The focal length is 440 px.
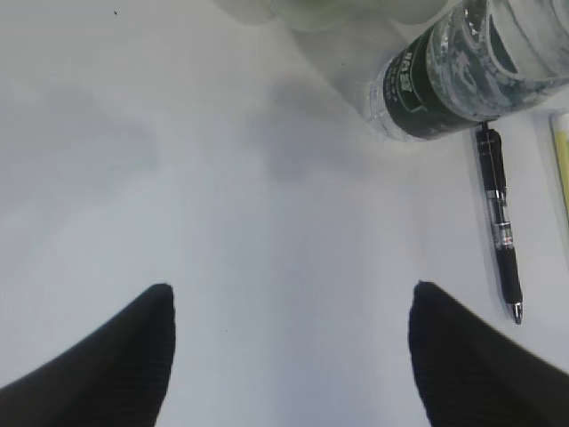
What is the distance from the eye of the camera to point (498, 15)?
16.7 centimetres

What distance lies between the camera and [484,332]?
91 millimetres

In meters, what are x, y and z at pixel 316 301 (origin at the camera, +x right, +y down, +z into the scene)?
(0.020, 0.067, 0.286)

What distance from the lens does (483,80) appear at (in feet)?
0.604

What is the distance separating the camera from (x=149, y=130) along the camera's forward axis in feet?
0.879

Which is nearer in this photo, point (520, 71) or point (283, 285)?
point (520, 71)

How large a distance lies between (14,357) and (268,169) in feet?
0.601

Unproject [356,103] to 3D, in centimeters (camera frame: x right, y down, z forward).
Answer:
(4.8, -6.4, 29.4)

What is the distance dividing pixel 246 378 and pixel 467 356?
215mm

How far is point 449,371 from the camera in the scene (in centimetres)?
9.5

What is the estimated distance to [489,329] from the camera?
93 millimetres

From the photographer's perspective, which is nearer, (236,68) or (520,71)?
(520,71)

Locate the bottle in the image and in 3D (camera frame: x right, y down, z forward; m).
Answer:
[462, 72], at (0.077, -0.055, 0.191)

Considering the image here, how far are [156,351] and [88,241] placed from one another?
0.177 meters

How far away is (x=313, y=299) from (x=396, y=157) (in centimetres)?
11.1

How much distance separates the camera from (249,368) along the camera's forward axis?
27.7 centimetres

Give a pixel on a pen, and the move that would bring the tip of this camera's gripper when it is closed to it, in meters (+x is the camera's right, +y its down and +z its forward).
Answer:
[500,223], offset (0.148, -0.015, 0.186)

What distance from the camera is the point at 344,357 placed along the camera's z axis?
289 millimetres

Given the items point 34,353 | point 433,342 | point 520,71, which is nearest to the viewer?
point 433,342
